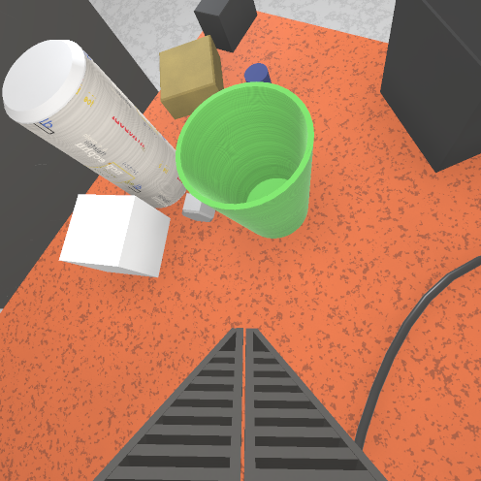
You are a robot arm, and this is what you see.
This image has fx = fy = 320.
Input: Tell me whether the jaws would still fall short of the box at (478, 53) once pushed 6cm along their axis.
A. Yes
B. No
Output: A
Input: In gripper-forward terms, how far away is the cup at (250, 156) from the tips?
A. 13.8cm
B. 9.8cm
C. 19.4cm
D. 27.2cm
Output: A
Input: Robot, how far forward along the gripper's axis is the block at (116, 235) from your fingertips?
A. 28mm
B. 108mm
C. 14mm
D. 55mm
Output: B
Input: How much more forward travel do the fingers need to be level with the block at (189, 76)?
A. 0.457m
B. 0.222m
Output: B
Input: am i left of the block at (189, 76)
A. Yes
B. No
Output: B
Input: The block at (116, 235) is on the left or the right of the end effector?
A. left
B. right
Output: A
